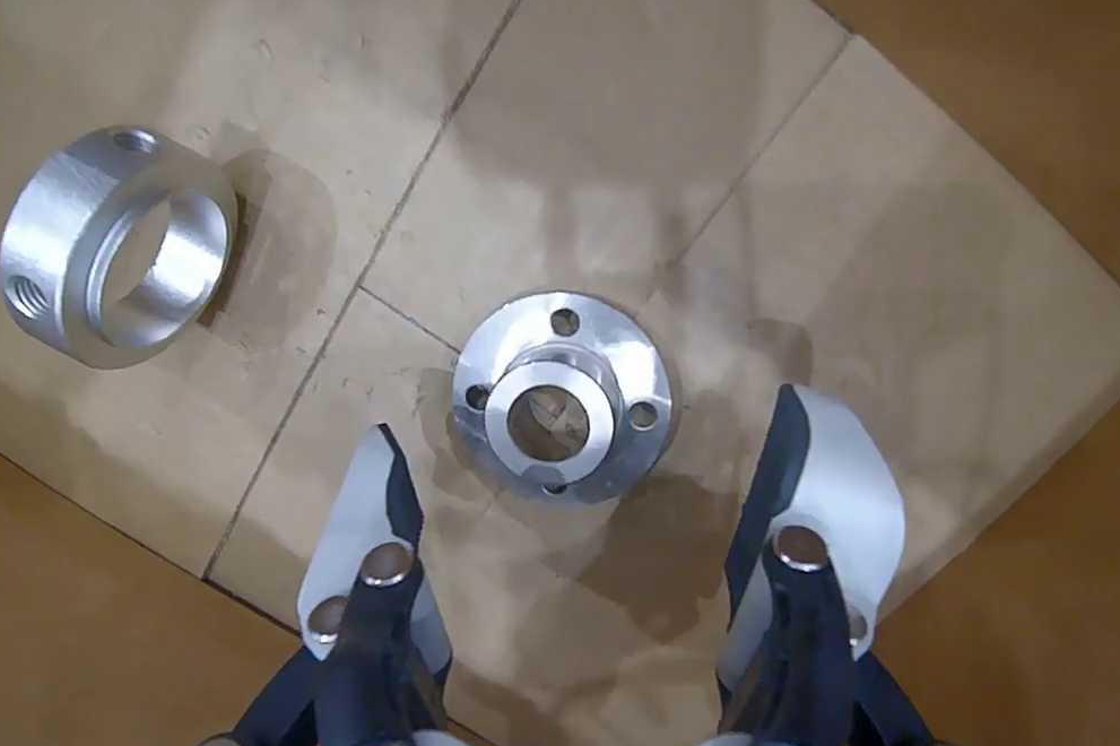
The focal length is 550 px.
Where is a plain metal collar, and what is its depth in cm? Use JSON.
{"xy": [119, 243], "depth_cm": 9.6}
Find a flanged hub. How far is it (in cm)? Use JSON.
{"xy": [565, 408], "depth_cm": 14.8}
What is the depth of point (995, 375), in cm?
14.1
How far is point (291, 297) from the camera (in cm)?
14.0
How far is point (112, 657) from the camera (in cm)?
14.0
